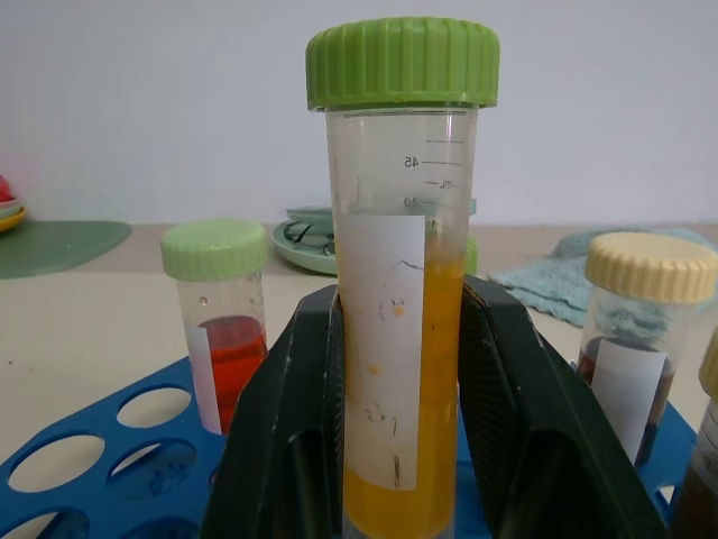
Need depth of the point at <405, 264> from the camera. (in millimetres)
Roughly 76mm.
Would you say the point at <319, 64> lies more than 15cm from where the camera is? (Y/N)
N
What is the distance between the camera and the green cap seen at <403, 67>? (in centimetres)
Maybe 6.6cm.
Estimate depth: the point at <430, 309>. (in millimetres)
Around 79mm.
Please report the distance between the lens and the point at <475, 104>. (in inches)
Approximately 2.9in.
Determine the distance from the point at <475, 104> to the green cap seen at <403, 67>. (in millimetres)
It comes to 15mm.
